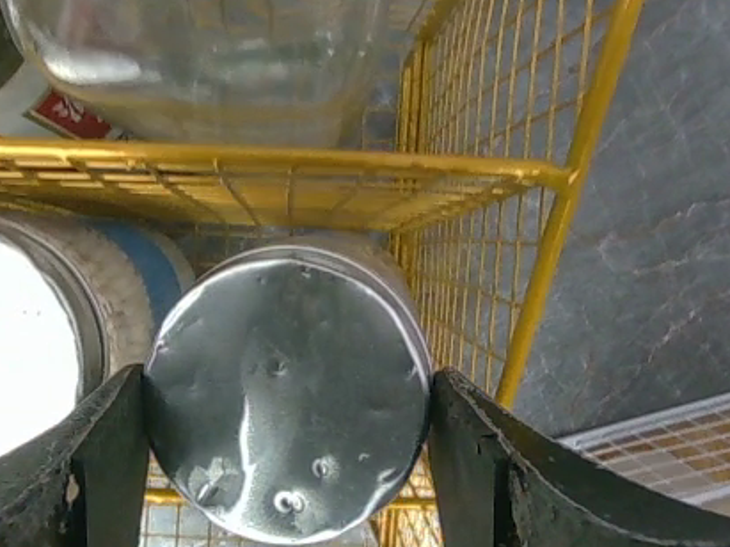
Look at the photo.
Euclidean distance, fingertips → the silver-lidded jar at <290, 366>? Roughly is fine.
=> approx 2 centimetres
